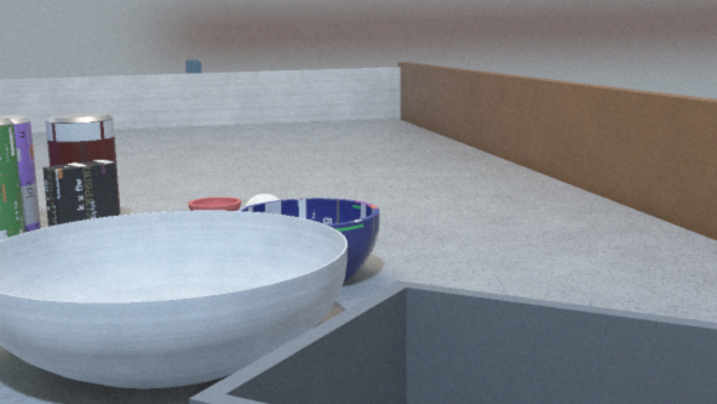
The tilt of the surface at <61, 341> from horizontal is 72°.
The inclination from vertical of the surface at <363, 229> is 3°.
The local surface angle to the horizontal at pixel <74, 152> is 90°.
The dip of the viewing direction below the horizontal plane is 11°.
